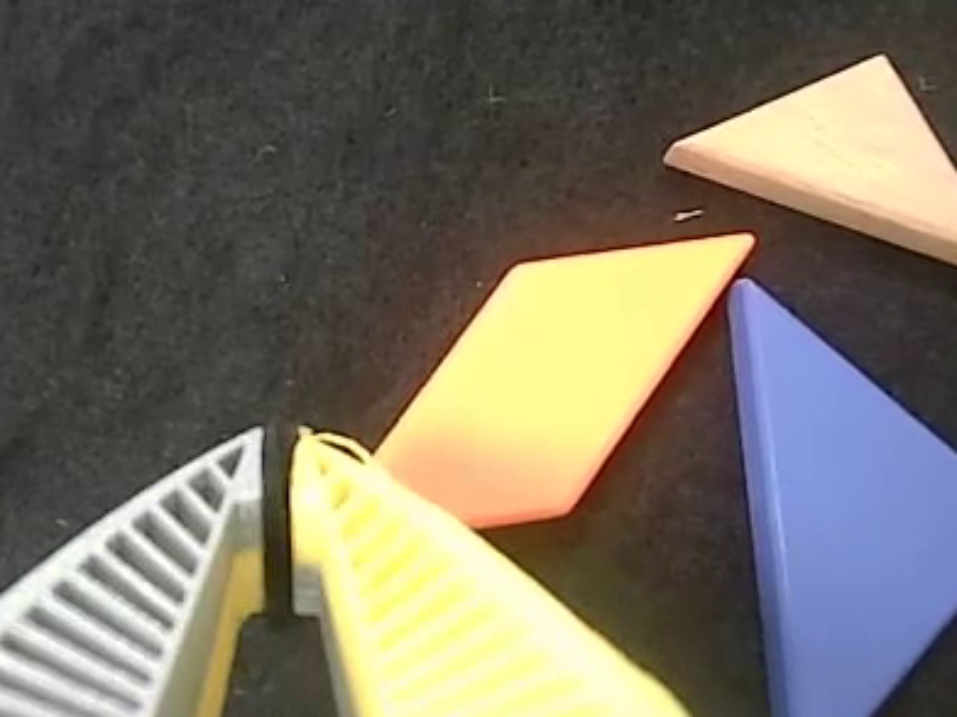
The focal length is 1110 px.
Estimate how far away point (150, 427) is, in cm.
16.0
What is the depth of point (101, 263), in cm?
16.7
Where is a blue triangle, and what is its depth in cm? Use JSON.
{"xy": [852, 517], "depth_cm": 14.4}
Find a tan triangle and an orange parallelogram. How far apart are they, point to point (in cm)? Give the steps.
Tan triangle: at (852, 165), depth ≈ 15.8 cm
Orange parallelogram: at (569, 370), depth ≈ 14.9 cm
Gap across the image ≈ 5.1 cm
Depth gap = 15.8 - 14.9 = 0.9 cm
Total distance = sqrt(gap across the image^2 + depth gap^2) = sqrt(5.1^2 + 0.9^2) = 5.2 cm
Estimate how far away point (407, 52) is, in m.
0.173
